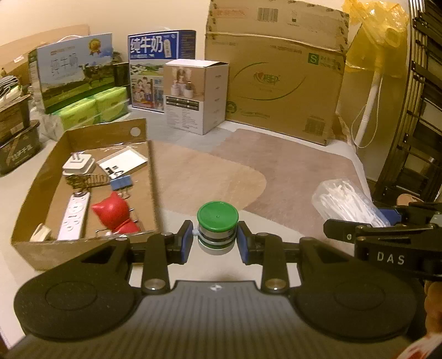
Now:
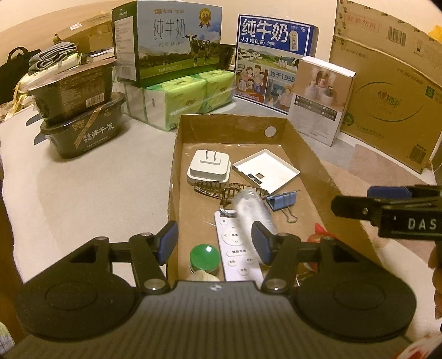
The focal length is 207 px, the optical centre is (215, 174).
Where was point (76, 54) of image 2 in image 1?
[18, 87]
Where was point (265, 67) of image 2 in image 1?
[150, 77]
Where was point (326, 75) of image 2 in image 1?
[183, 72]
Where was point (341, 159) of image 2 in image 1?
[207, 144]
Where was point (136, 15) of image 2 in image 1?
[37, 60]
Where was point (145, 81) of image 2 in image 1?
[50, 108]
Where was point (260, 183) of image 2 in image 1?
[112, 172]
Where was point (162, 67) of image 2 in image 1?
[62, 95]
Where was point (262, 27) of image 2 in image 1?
[144, 42]
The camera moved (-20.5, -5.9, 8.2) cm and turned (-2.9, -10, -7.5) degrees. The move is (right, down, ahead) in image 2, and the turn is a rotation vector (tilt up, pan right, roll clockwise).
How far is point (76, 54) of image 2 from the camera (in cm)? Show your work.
Match in image 1: (18, 87)
Lens distortion: too large to triangulate
Depth ≈ 69.5 cm
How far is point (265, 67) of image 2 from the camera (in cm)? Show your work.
Match in image 1: (150, 77)
Lens distortion: too large to triangulate
Depth ≈ 52.0 cm
